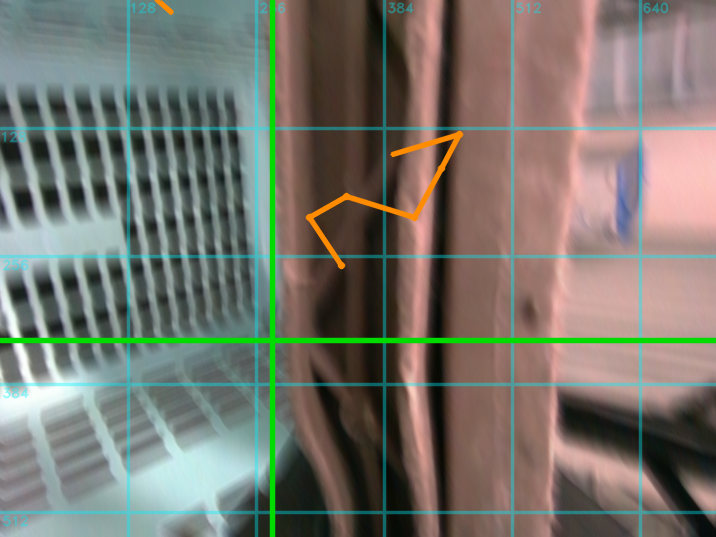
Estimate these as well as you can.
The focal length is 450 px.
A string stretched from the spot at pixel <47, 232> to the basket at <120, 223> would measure 0.02 meters.
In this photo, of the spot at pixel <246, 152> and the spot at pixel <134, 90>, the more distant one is the spot at pixel <246, 152>.
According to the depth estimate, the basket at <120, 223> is 0.15 meters from the camera.
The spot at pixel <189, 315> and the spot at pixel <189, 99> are 0.08 meters apart.
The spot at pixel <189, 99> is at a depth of 0.15 meters.
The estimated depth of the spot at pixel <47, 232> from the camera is 0.14 meters.
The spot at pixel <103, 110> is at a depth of 0.14 meters.
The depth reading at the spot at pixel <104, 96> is 0.14 meters.
